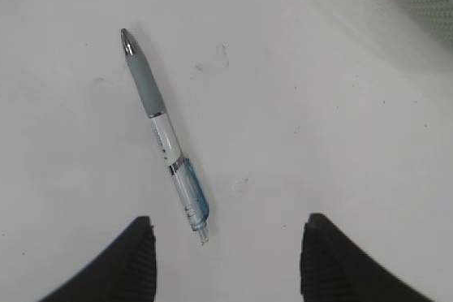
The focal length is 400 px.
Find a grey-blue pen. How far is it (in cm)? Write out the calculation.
Pixel: (188, 187)
Endpoints: (125, 29), (208, 238)
Apparent span = √((208 − 125)² + (238 − 29)²) = 225 px
Real span ≈ 15.0 cm
Distance from the camera = focal length × real span ÷ apparent span = 400 × 15.0 ÷ 225 = 26.7 cm
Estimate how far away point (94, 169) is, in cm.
26.8
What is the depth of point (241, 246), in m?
0.286
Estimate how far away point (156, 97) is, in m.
0.252
